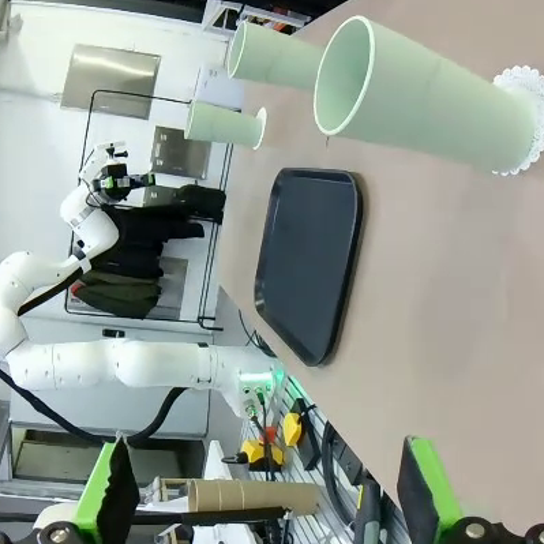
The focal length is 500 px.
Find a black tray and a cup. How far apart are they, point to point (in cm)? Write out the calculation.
Black tray: at (314, 210), depth ≈ 72.4 cm
Cup: at (386, 90), depth ≈ 27.7 cm
Offset across the image ≈ 1.8 cm
Depth offset = 72.4 - 27.7 = 44.7 cm
Straight-line distance = sqrt(offset across the image^2 + depth offset^2) = sqrt(1.8^2 + 44.7^2) = 44.7 cm
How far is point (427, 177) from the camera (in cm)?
46.2
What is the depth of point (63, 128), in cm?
392.7
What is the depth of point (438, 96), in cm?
28.9
